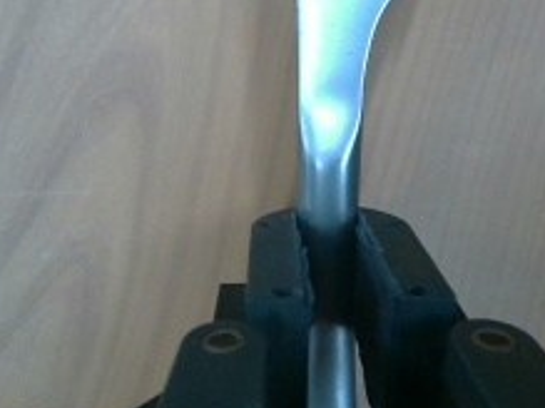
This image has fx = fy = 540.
Of the spot at pixel (x=255, y=262) and the spot at pixel (x=513, y=250), the one with the larger depth is the spot at pixel (x=513, y=250).
The distance of the spot at pixel (x=431, y=123) from the spot at pixel (x=513, y=250) is about 3.5 centimetres.
The spot at pixel (x=48, y=371) sits 11.9 centimetres from the camera.
Between the spot at pixel (x=464, y=210) and the spot at pixel (x=299, y=322), the one that lies farther from the camera is the spot at pixel (x=464, y=210).
Measured point to point, the spot at pixel (x=299, y=322) and the spot at pixel (x=255, y=262) are 1.3 centimetres apart.
From where the picture was taken, the spot at pixel (x=212, y=379) is about 6.2 centimetres away.
